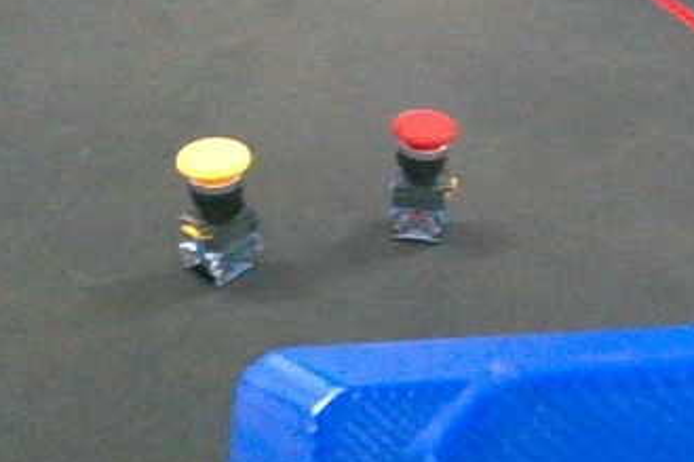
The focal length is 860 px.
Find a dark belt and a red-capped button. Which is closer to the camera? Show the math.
Dark belt: pixel (13, 332), depth ≈ 45.8 cm
Red-capped button: pixel (427, 171), depth ≈ 52.6 cm
Comparison: 45.8 < 52.6
Closer to the camera: dark belt
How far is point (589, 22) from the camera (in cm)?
95.0
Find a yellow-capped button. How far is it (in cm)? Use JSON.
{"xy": [216, 205], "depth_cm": 47.5}
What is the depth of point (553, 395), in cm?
7.3
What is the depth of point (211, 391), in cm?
43.1
